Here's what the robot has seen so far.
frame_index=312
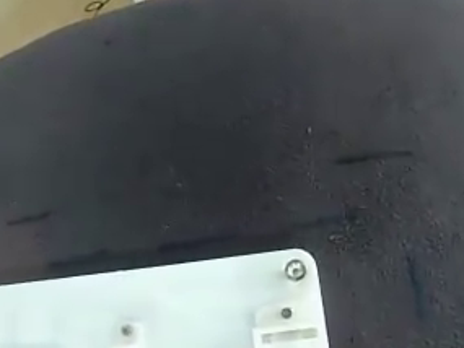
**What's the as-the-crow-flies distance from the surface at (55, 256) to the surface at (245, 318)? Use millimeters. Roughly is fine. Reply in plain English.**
Just about 120mm.

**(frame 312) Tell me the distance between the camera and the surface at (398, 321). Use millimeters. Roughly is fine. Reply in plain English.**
The camera is 139mm from the surface at (398, 321).

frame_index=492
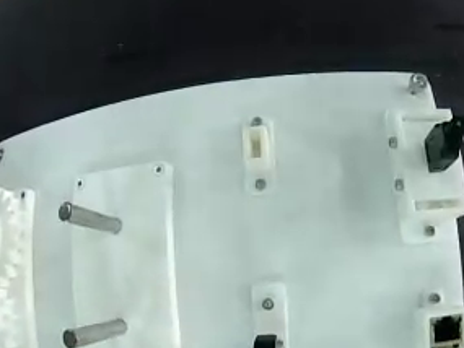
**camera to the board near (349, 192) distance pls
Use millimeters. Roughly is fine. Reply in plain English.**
About 154mm from the camera.

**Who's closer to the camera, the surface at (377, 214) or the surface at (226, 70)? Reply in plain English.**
The surface at (377, 214) is nearer.

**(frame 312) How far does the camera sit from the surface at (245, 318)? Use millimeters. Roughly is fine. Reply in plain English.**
It's roughly 145mm from the lens.

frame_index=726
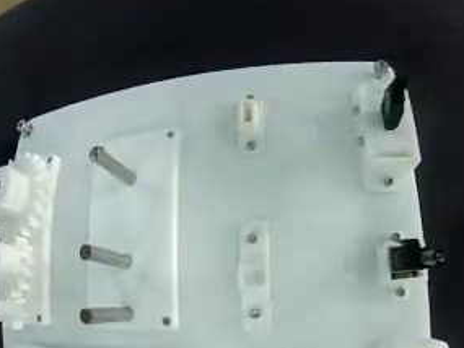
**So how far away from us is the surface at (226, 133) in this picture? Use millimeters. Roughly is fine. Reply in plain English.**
The depth is 213mm.

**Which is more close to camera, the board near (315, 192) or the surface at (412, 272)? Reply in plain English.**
The closer one is the surface at (412, 272).

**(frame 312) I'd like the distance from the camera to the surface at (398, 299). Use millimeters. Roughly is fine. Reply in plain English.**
It's roughly 143mm from the lens.

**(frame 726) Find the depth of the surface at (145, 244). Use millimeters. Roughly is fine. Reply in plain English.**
I'd say 194mm.

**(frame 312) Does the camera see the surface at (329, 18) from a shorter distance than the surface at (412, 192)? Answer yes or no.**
no

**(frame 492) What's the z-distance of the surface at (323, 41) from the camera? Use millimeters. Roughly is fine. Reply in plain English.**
191mm from the camera.

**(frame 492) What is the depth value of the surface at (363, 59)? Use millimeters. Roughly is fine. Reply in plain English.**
Its depth is about 183mm.

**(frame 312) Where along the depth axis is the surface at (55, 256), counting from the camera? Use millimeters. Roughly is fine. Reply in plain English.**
About 183mm.

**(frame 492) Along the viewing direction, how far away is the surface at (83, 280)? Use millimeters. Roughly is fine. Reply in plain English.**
I'd say 168mm.

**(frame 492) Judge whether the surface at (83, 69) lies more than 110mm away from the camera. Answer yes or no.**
yes

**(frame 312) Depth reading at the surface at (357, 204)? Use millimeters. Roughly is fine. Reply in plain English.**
It's about 166mm away.

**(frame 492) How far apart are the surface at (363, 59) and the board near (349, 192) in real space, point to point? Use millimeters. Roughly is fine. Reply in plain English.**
Just about 84mm.

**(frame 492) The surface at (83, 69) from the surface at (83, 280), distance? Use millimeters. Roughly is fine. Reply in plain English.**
Estimated: 146mm.

